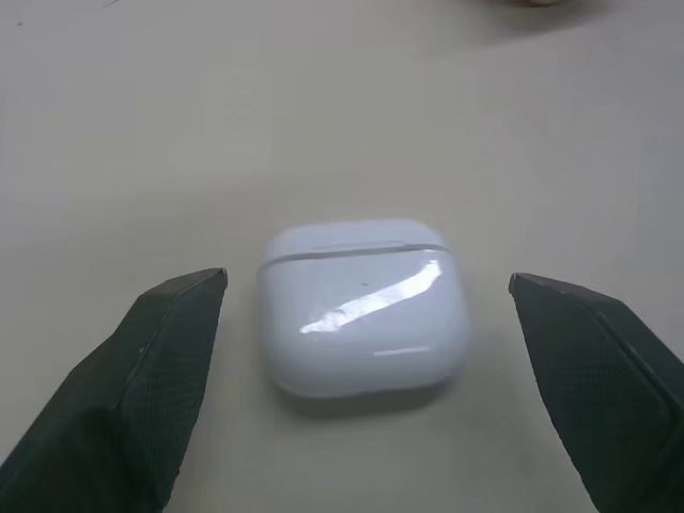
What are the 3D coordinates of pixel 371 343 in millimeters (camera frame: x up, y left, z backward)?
(-17, -6, -86)

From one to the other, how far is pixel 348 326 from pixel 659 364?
0.05 metres

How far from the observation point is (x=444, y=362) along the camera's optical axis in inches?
3.45

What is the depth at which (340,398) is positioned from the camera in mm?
97

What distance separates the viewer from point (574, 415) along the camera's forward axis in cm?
7.3

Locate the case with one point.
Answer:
(363, 304)

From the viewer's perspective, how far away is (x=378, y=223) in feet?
0.35

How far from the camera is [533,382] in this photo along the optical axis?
0.305 feet

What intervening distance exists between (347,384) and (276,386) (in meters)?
0.02

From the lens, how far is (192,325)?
0.08m

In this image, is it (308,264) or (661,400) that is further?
(308,264)

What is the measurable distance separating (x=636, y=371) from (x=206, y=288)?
7.4 centimetres

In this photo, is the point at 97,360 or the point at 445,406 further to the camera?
the point at 445,406

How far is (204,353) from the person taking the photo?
8.1 centimetres

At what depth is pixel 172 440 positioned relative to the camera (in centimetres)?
6.8

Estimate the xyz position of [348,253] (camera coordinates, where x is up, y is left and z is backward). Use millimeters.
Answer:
(1, -2, -97)

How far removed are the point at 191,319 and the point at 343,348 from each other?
30 millimetres

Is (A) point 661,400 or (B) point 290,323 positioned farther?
(B) point 290,323
